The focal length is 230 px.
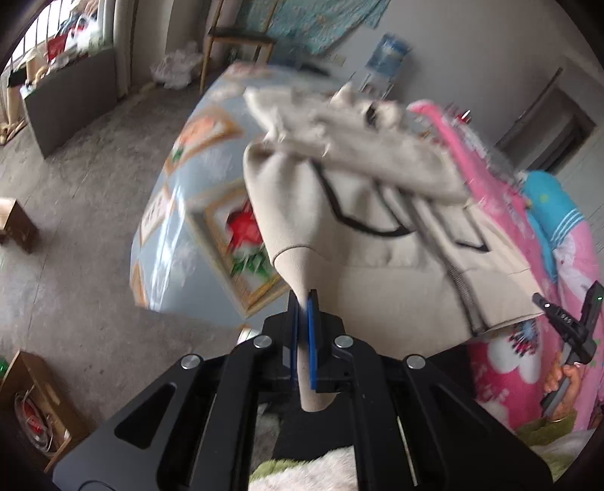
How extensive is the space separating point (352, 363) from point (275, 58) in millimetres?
1978

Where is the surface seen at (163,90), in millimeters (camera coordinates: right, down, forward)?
(-883, -948, 1039)

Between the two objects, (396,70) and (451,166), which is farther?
(396,70)

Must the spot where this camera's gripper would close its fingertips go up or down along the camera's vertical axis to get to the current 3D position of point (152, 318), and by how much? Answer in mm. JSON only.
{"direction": "down", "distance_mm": 188}

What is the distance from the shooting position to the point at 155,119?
0.898 meters

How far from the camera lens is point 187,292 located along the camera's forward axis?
183 mm

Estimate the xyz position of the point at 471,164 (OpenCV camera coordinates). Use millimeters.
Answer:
(567, -257, 602)

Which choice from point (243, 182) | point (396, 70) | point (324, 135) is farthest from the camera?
point (396, 70)

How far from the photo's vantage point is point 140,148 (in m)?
0.784

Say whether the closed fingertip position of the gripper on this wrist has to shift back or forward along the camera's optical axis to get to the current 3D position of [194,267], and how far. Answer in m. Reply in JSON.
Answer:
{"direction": "forward", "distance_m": 0.064}

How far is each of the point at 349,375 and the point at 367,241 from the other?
179mm

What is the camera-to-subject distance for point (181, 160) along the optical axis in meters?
0.271

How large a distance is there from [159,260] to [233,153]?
165mm

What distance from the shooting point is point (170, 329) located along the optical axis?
0.539m

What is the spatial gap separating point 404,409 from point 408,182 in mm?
362

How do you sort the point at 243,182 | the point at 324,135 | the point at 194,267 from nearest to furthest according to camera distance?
the point at 194,267, the point at 243,182, the point at 324,135

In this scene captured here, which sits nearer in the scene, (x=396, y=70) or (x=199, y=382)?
(x=199, y=382)

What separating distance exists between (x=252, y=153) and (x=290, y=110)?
16.0 cm

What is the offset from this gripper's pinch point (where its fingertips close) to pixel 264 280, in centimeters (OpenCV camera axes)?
(-3.6, 0.2, 8.2)

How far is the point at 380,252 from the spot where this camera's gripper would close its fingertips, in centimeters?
13.1

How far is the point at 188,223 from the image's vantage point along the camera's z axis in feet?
0.706

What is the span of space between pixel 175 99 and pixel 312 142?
124.8 centimetres

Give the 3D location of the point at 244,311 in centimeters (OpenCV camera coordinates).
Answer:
(-5.2, 6.3, 19.4)

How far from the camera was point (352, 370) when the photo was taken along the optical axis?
0.221 ft

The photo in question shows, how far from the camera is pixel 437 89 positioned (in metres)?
1.659

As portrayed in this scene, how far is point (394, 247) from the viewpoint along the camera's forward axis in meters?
0.241

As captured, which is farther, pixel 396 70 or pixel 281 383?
pixel 396 70
